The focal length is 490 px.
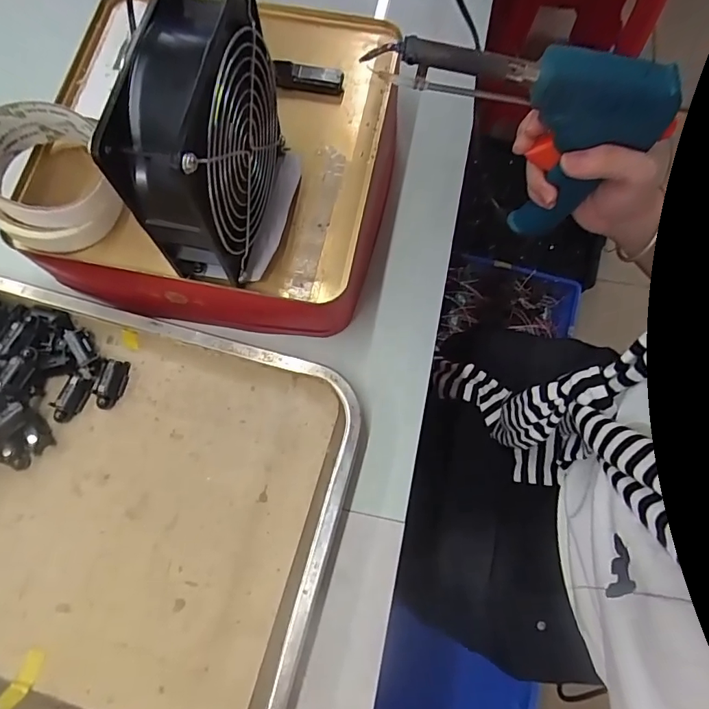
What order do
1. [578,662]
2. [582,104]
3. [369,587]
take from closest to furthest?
[582,104] < [369,587] < [578,662]

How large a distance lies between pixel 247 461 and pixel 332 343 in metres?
0.105

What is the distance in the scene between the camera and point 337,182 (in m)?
0.336

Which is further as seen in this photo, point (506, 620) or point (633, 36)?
point (633, 36)

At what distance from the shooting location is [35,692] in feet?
0.987

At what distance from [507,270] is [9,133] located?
0.966 m

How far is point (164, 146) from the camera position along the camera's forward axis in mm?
224

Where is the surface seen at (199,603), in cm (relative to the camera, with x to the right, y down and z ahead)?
(-10.0, 16.1, 31.7)

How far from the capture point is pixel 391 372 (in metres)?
0.367

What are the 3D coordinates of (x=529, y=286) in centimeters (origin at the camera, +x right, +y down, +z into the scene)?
(38.3, -14.8, 106.9)

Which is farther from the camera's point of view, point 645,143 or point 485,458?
point 485,458

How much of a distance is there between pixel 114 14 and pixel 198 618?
437 millimetres

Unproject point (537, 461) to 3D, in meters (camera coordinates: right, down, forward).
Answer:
(0.172, 0.100, 0.459)

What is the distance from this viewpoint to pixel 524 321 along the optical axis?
3.421 feet

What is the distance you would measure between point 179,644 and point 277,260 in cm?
25.2

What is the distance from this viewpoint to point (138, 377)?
361 mm

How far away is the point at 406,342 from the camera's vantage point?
1.239ft

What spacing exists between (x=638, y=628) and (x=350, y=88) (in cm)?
36.8

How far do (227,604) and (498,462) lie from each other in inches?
11.21

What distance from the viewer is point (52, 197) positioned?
14.37 inches

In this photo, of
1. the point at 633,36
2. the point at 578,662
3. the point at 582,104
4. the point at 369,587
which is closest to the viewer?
the point at 582,104

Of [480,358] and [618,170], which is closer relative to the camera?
[618,170]

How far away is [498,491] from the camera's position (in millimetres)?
475
